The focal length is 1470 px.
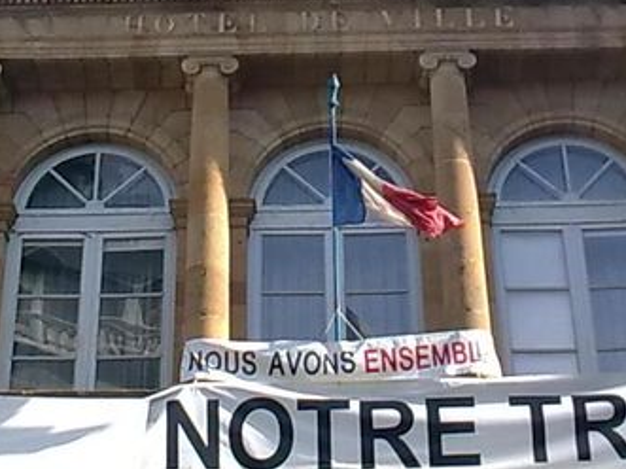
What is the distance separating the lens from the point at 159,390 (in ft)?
46.9

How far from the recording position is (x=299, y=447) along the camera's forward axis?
13.3 meters

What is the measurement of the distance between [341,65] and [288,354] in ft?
12.7

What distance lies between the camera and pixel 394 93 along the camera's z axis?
1647 centimetres

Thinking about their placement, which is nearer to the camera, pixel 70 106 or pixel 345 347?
pixel 345 347

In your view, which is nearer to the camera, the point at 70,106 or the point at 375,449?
the point at 375,449

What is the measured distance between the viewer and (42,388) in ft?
48.4

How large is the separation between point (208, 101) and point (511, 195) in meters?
3.43

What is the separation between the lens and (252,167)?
15.9 meters

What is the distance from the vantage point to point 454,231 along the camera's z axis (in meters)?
14.8

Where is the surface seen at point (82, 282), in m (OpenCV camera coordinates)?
(-2.41, 0.50, 15.43)

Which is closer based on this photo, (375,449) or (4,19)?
(375,449)

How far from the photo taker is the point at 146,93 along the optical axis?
54.3 feet

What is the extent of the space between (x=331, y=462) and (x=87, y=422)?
2.23 m

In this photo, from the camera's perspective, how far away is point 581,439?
1327 centimetres

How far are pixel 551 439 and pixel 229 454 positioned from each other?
2884 mm

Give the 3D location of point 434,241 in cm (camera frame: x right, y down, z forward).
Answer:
(125, 7, 1526)

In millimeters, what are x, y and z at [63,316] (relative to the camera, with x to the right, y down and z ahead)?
(-2572, 845, 15257)

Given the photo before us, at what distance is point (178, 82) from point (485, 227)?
3.79 metres

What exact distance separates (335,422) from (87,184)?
4418 mm

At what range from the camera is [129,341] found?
1510 cm
